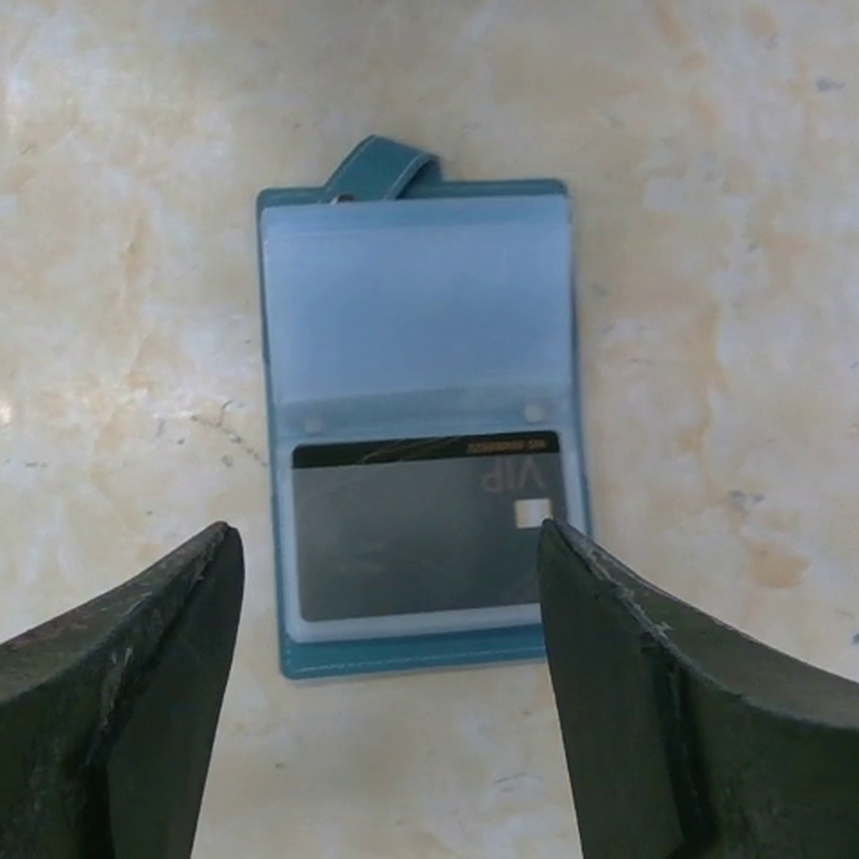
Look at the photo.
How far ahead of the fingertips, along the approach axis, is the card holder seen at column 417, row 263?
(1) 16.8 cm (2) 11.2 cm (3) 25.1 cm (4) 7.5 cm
2
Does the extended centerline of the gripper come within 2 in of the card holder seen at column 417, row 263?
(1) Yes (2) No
1
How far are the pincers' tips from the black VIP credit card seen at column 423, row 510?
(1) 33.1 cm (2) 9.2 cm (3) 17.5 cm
2
